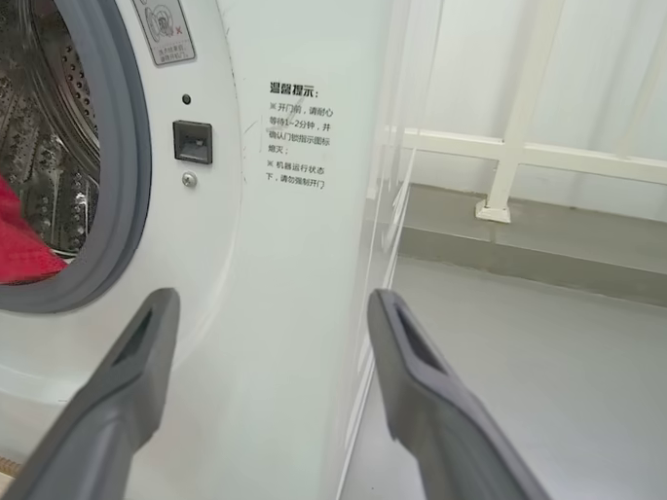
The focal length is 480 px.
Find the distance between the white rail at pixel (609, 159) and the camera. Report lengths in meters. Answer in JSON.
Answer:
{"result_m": 1.127}
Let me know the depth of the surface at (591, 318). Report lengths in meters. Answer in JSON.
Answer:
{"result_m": 1.020}
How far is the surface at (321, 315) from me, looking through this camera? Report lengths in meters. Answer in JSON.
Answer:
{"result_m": 0.265}
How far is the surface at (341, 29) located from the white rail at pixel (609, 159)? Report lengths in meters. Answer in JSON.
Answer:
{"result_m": 1.100}
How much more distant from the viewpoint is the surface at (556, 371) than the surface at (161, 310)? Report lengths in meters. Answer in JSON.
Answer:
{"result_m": 0.772}
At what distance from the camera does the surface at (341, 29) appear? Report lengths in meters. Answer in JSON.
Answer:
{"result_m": 0.199}
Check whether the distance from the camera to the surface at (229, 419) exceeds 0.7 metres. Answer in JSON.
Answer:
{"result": false}
